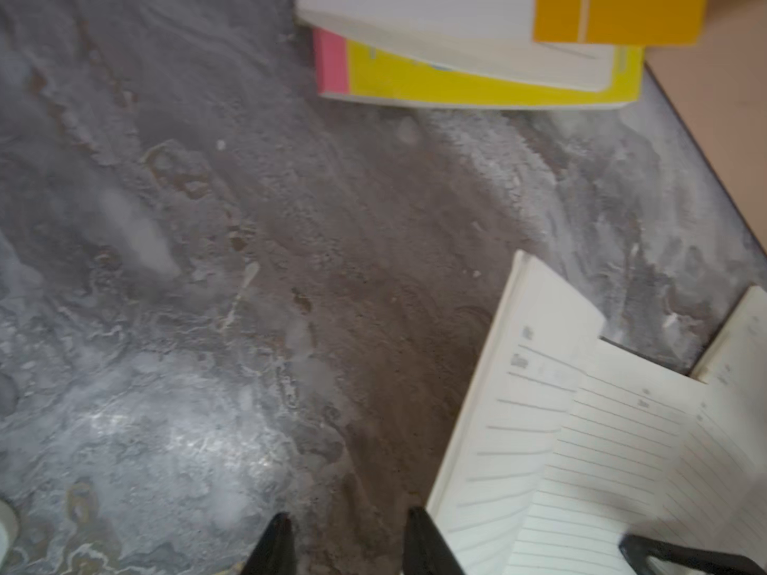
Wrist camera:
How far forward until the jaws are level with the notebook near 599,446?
approx. 10.7 cm

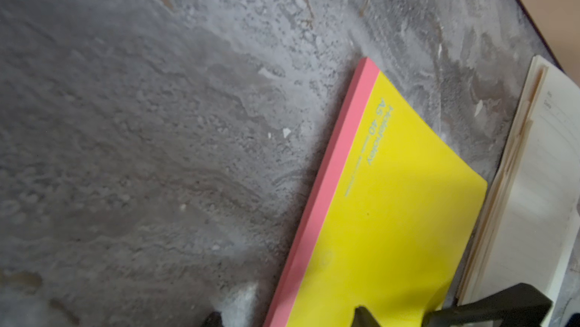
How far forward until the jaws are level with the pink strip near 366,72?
approx. 5.5 cm

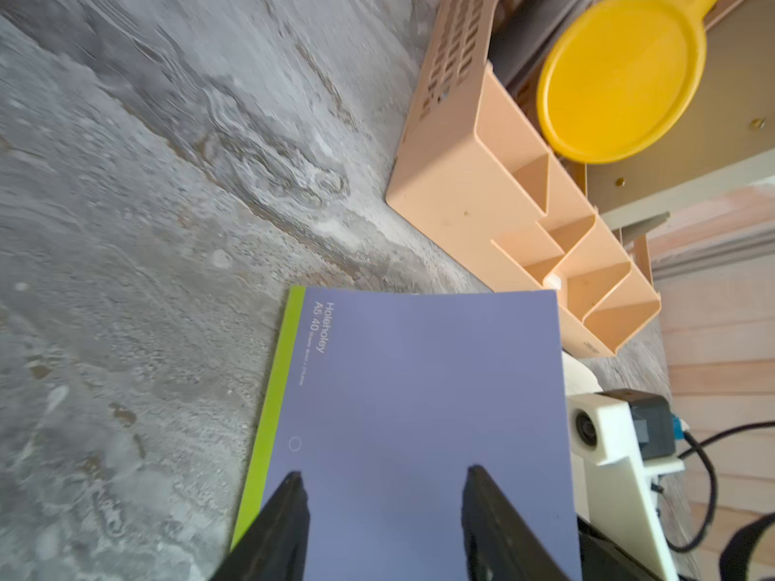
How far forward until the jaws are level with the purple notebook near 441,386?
approx. 6.5 cm

